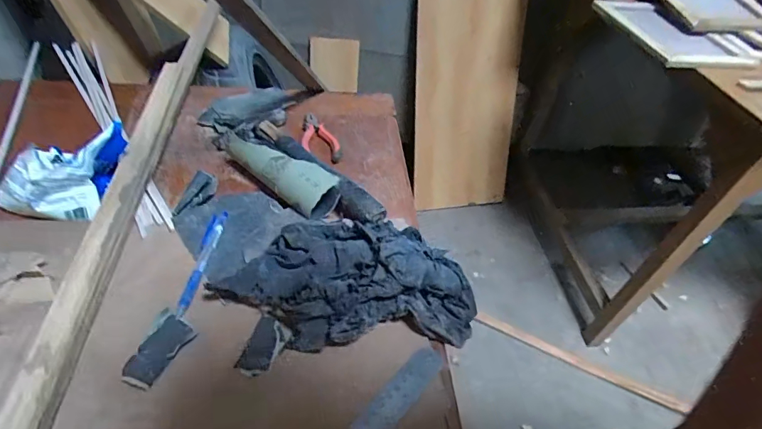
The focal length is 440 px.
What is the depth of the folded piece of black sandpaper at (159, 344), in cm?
38.3
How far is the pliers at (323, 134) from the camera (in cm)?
63.5
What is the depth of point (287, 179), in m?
0.518
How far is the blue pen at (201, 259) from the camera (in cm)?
45.4
